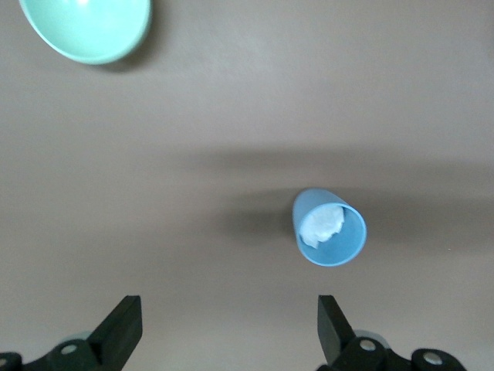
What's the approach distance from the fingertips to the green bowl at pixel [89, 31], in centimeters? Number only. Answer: 20.7
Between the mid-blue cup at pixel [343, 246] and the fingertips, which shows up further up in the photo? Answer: the mid-blue cup at pixel [343, 246]
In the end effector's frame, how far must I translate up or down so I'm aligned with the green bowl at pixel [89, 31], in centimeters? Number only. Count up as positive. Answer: 23.1
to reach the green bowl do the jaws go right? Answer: no
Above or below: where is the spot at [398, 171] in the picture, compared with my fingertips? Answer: above
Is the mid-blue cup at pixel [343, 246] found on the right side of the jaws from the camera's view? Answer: yes
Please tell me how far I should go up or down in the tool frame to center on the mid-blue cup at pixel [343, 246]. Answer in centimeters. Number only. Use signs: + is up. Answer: -2.7
